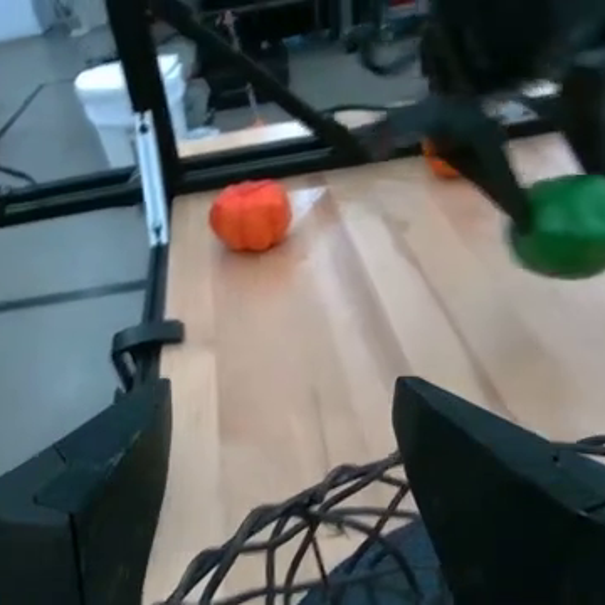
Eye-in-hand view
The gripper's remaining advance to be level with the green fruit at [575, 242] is 0.202 m.
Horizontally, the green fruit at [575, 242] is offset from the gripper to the right.
